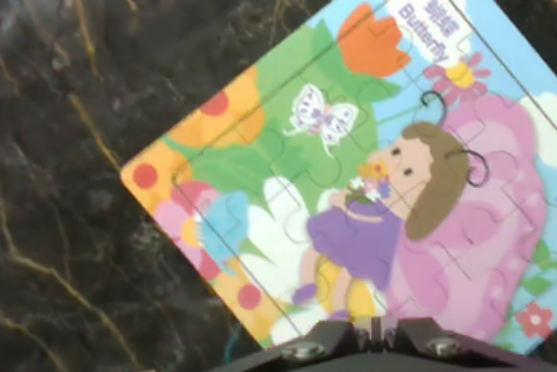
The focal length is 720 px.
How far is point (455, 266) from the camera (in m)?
0.269
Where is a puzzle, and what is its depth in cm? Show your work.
Location: (394, 178)
Edge pixels: (245, 326), (553, 72)
Size in the image = √((553 − 245)² + (326 − 72)²) = 399 px
Actual size ≈ 14.8 cm
Depth = focal length × actual size ÷ size in the image = 720 × 14.8 ÷ 399 = 26.7 cm
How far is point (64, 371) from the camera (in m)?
0.266
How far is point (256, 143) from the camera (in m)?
0.267
